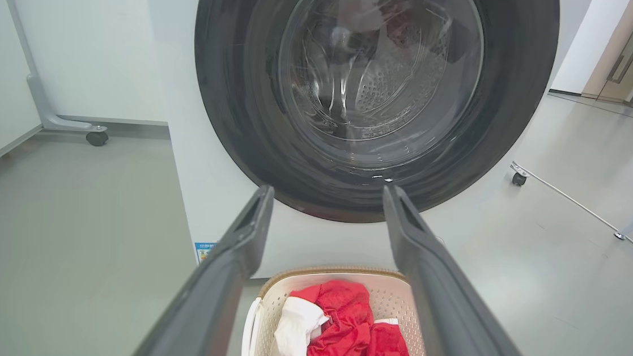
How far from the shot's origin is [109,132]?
121.3 cm

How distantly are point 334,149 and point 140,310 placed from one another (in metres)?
0.53

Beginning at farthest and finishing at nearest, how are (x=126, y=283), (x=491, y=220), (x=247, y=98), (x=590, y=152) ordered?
(x=590, y=152)
(x=491, y=220)
(x=126, y=283)
(x=247, y=98)

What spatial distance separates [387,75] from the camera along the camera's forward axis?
44.3 centimetres

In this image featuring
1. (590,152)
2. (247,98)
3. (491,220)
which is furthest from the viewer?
(590,152)

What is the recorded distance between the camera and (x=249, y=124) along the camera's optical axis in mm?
407

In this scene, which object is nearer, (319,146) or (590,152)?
(319,146)

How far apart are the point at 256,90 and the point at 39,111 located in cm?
123.4

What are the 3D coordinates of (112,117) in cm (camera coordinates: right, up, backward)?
(-84.6, 25.1, -117.0)

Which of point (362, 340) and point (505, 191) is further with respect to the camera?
point (505, 191)

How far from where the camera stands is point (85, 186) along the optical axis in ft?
2.96

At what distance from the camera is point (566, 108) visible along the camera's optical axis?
2828 mm

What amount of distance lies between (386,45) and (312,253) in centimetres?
42.0

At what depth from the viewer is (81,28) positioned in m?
0.97

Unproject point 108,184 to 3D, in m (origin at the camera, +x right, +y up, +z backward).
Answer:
(-0.687, -0.022, -0.927)

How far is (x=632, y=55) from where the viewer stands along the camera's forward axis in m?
2.94

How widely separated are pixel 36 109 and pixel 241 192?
3.829 feet

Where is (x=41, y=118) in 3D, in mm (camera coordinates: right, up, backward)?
(-1093, 239, -1101)

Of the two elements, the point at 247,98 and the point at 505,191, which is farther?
the point at 505,191

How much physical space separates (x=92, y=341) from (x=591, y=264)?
1.39m

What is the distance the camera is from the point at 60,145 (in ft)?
3.60

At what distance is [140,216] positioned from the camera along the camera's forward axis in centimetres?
81.8

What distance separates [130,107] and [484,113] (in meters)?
1.27
